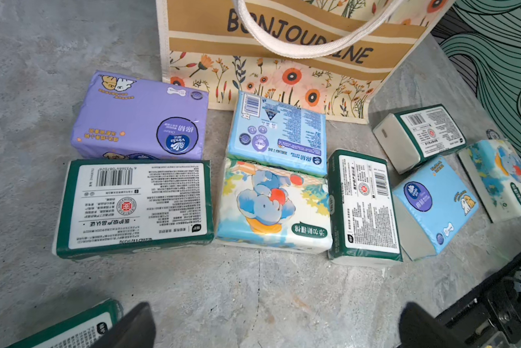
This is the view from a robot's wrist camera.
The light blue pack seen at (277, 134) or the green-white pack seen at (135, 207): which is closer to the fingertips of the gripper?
green-white pack
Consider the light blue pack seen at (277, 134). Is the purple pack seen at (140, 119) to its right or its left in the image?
left
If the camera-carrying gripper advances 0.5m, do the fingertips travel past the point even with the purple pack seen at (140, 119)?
yes
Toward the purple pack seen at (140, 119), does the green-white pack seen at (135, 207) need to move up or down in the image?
up
